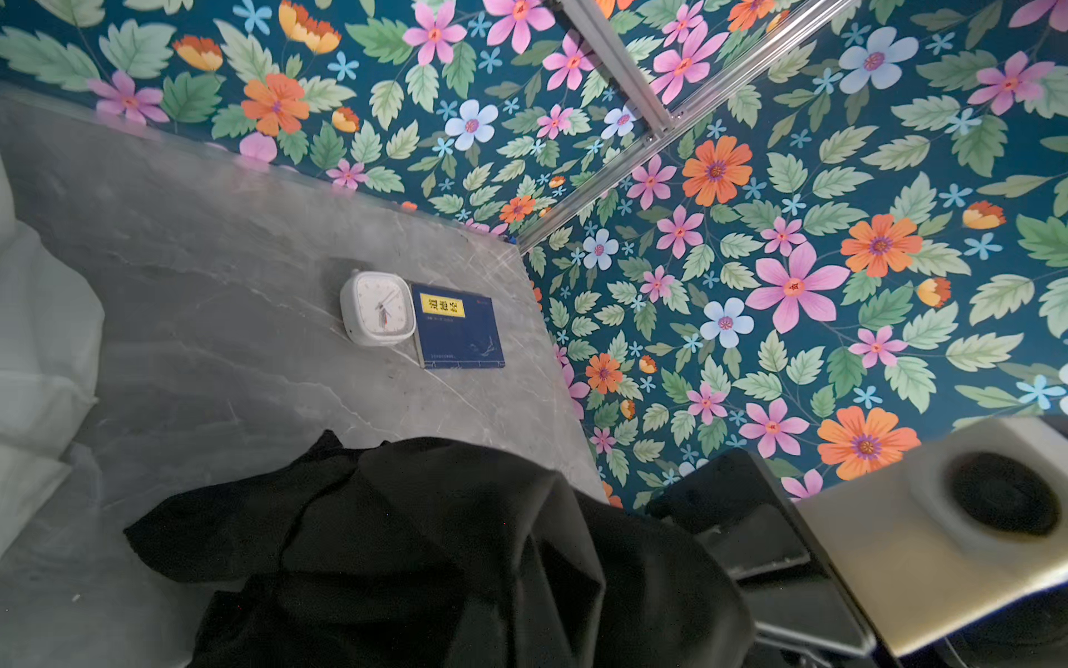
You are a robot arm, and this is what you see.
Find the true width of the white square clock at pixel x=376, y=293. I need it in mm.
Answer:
96 mm
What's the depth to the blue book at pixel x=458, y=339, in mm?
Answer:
634 mm
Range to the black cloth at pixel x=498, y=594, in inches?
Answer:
2.8 in
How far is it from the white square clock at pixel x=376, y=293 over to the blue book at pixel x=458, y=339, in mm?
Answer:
165 mm
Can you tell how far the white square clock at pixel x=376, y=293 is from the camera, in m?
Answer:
0.512 m
